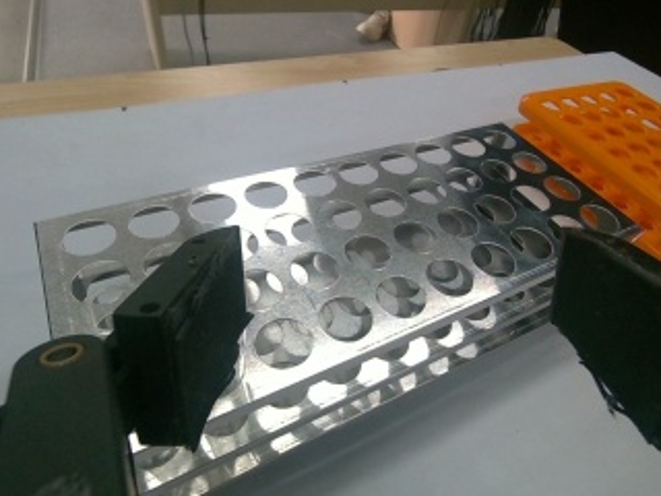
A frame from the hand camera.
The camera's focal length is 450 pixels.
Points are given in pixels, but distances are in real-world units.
Operator: How far would I have to move to get from the spot at pixel 219,120 to the spot at pixel 372,133 in a straight line? No need to be exact.
Robot: 13 centimetres
Operator: distance from the spot at pixel 288,193 to the spot at pixel 199,96? No need to be exact.
Robot: 28 centimetres
Operator: So how far away from us is the spot at pixel 288,193 in this picture? No need to be exact.
Robot: 20 centimetres
Operator: Check if the spot at pixel 199,96 is closer to camera than the spot at pixel 131,189. Yes or no?
Robot: no
Operator: Looking at this photo, what's the depth of the spot at pixel 372,133? No need to be exact.
Robot: 38 centimetres
Operator: Work out how far the spot at pixel 337,404 is from the camera's viewpoint. No need to be exact.
Robot: 17 centimetres
Operator: Which sits closer to the camera, the spot at pixel 219,120 or the spot at pixel 34,156, in this frame?
Robot: the spot at pixel 34,156
Operator: Report the point-to-point distance between the spot at pixel 34,156 and the spot at pixel 131,189. No need to be exact.
Robot: 8 centimetres
